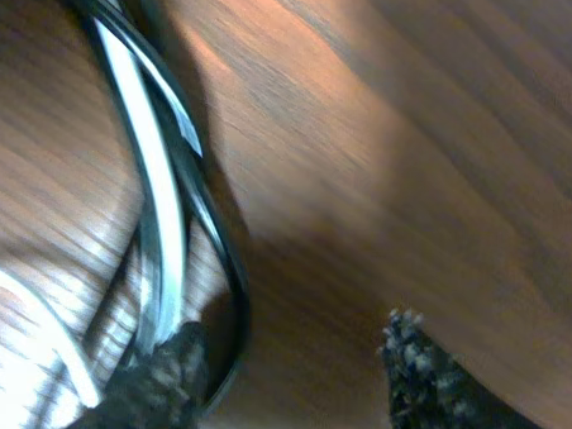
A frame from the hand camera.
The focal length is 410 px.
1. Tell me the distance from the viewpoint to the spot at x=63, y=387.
9.7 centimeters
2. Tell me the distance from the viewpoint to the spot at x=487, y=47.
9.8 centimeters
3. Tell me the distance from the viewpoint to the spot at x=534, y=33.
9.8 centimeters
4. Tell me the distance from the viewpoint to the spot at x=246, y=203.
9.7 centimeters
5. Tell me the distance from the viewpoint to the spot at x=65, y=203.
9.6 centimeters
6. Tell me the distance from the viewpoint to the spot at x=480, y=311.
10.1 centimeters
